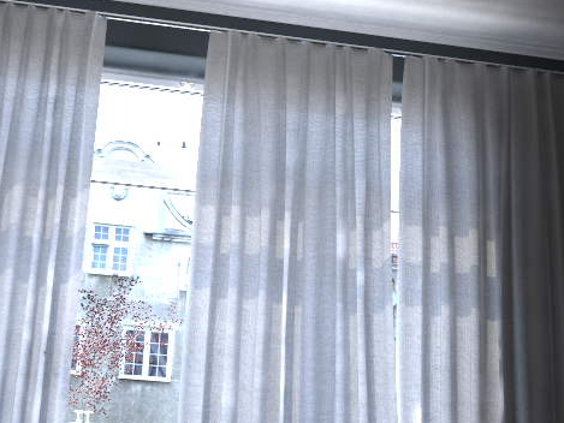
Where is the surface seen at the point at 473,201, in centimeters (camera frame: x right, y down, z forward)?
(84, -5, 471)

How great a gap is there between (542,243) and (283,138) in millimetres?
1227

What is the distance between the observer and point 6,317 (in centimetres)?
416

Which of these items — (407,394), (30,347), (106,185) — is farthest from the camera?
(106,185)

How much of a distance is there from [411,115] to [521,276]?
86cm

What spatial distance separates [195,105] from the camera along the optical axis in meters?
4.97

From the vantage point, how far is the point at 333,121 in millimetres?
4611

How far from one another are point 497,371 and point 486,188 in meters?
0.80

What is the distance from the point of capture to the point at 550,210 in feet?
15.6

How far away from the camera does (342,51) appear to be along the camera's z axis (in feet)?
15.6

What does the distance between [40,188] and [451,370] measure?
1852 millimetres

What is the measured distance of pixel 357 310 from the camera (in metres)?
4.46

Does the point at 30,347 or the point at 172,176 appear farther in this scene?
the point at 172,176

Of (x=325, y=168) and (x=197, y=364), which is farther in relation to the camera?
(x=325, y=168)

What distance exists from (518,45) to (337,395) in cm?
199

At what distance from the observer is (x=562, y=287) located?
15.1 feet

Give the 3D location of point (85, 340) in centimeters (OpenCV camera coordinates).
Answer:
(-82, 54, 448)

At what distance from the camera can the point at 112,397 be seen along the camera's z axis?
454 centimetres

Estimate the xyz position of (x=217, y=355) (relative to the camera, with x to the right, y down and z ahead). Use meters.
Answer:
(-0.26, 0.57, 4.24)

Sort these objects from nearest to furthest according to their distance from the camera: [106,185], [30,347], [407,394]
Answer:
[30,347]
[407,394]
[106,185]

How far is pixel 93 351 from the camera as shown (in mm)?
4571

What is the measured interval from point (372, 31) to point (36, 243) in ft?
6.13

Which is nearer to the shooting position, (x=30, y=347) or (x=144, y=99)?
(x=30, y=347)
